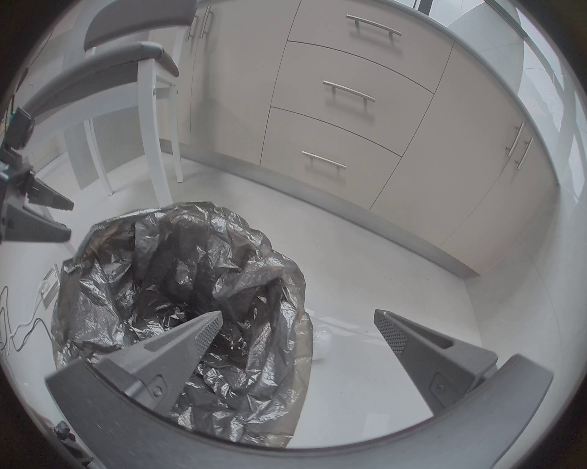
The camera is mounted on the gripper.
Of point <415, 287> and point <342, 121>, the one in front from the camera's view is point <342, 121>.
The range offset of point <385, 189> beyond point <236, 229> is 34 cm.
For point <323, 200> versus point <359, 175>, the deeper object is point <323, 200>.
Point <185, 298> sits 19 cm from the camera.
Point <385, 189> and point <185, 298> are 62 cm apart.
